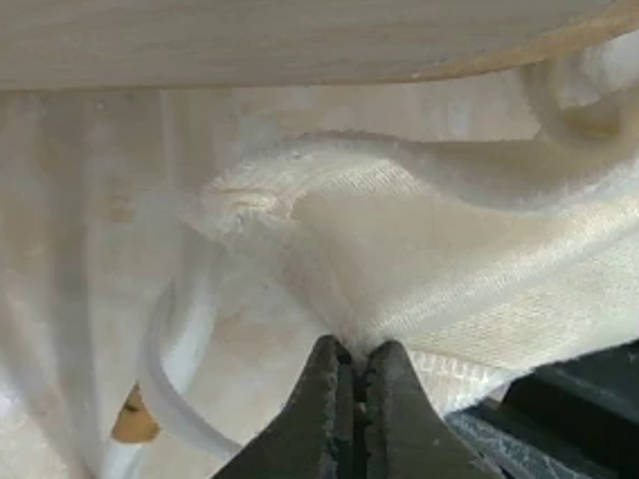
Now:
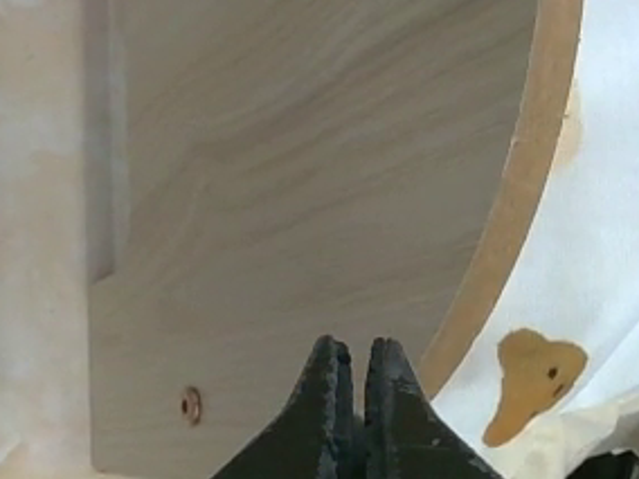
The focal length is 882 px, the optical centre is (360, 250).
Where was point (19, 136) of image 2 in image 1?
out of view
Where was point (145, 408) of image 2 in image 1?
out of view
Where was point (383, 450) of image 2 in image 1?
on the gripper
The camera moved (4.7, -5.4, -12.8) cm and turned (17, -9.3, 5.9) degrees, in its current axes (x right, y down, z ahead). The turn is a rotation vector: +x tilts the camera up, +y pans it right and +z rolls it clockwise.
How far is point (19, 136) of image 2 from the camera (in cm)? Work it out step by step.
In image 1: out of view, so can't triangulate
Estimated depth ≈ 35.3 cm
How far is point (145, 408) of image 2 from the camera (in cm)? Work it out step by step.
In image 1: out of view, so can't triangulate
Estimated depth ≈ 30.3 cm
